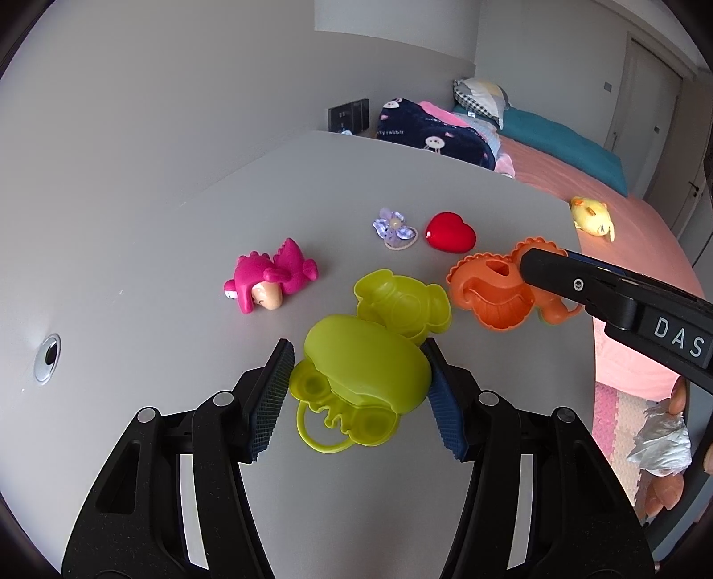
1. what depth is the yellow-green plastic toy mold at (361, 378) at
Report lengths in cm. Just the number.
9.1
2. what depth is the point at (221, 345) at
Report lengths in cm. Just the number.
17.6
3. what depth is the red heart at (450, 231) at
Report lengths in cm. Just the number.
23.3
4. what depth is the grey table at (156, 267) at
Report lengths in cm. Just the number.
22.7
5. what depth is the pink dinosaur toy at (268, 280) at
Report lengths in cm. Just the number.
17.1
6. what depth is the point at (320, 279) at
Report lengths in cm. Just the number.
22.0
